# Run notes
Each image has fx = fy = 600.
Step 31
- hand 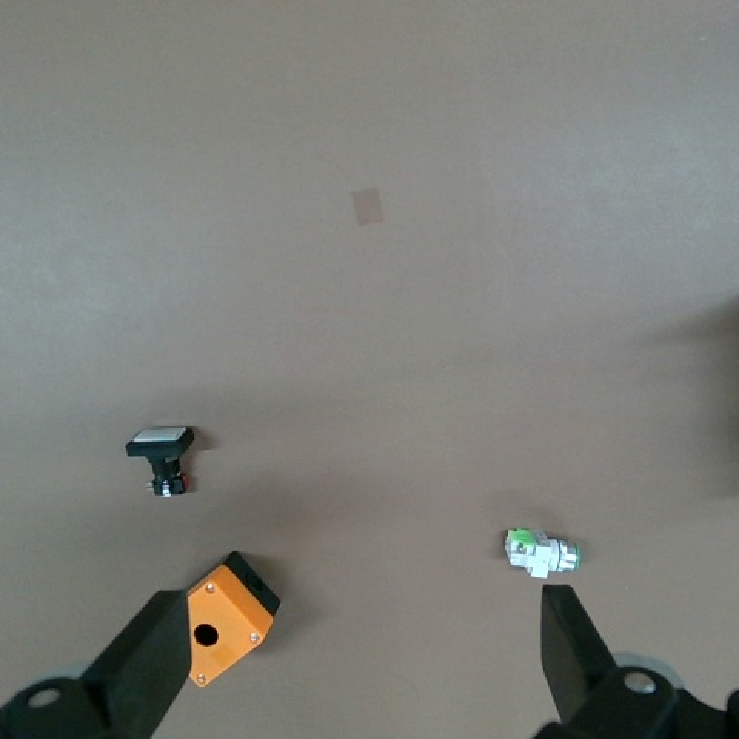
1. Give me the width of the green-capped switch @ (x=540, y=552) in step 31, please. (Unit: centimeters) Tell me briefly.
Approximately 3.7 cm.
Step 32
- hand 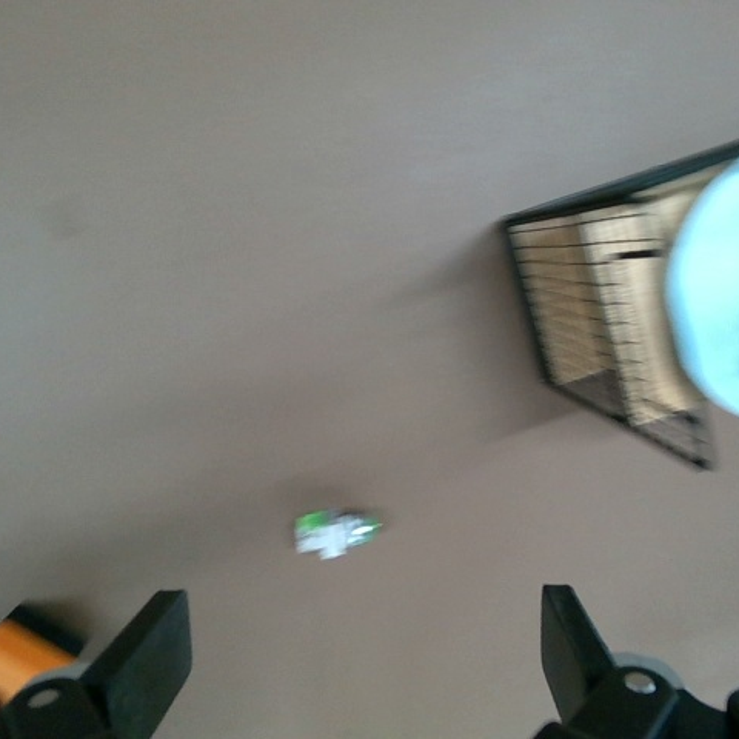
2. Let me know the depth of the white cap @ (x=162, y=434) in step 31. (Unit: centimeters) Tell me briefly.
Roughly 54.1 cm from the viewpoint.
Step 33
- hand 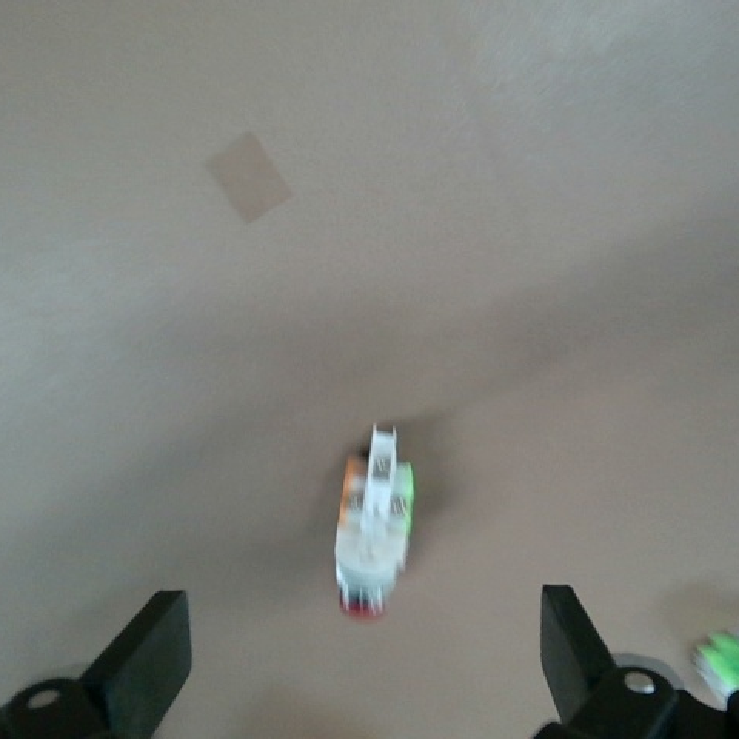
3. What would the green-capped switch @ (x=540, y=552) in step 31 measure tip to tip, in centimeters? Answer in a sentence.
I'd put the green-capped switch @ (x=540, y=552) in step 31 at 6.8 cm.
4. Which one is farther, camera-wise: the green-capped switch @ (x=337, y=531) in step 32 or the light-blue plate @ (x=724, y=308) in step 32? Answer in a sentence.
That's the green-capped switch.
